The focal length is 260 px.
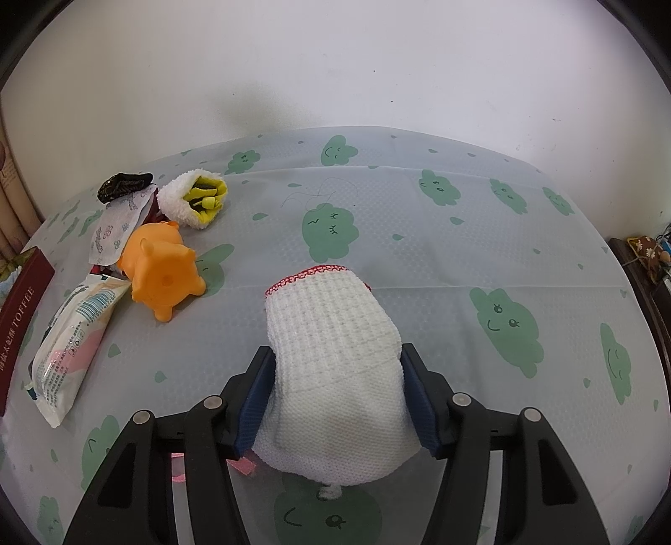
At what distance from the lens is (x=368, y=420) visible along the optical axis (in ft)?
0.269

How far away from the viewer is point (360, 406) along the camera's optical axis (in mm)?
84

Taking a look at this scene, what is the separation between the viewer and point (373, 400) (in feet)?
0.282

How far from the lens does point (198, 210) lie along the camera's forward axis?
0.193 metres

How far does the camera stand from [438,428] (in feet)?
0.209

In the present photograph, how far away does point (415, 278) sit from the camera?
152 mm

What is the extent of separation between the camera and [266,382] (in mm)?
91

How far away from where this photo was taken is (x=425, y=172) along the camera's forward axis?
0.242 meters

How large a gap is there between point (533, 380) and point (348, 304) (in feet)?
0.360

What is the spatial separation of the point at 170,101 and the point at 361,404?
451 mm

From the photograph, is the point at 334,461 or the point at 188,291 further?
the point at 188,291

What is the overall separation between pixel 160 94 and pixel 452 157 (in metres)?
0.435

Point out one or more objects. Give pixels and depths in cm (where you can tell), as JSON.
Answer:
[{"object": "white wall", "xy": [336, 63], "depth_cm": 23.8}, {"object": "white packet", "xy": [71, 336]}, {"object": "small dark pouch", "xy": [124, 185], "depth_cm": 16.4}, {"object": "white waffle-knit cloth", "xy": [331, 348], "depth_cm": 9.7}, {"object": "orange toy", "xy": [164, 268], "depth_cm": 12.6}]

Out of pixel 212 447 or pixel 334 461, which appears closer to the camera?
pixel 212 447

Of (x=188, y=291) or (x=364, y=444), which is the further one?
(x=188, y=291)

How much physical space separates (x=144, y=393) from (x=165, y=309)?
53 mm

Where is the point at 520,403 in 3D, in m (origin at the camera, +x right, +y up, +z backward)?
(0.094, -0.059, -0.094)

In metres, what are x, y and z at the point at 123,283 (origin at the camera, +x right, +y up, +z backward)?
(-0.156, 0.001, -0.147)
